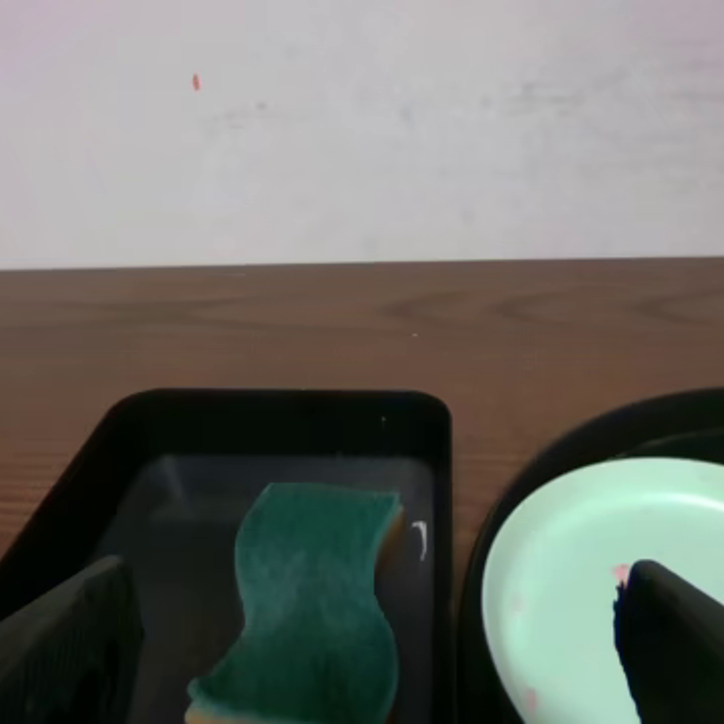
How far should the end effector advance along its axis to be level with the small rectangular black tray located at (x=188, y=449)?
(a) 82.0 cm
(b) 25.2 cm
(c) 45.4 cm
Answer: b
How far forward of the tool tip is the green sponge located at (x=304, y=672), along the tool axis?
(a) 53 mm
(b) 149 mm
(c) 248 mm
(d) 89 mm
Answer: d
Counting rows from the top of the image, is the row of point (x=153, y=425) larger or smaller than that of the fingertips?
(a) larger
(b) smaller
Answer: b
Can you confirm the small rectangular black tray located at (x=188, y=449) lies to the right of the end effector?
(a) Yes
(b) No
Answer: b
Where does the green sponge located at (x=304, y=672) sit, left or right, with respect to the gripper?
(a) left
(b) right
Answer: a
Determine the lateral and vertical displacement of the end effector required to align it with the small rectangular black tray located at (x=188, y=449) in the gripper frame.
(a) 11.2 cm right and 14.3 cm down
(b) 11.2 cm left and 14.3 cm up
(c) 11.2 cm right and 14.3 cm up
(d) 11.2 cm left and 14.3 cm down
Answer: d
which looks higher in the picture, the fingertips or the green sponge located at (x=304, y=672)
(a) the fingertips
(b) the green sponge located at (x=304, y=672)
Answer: a
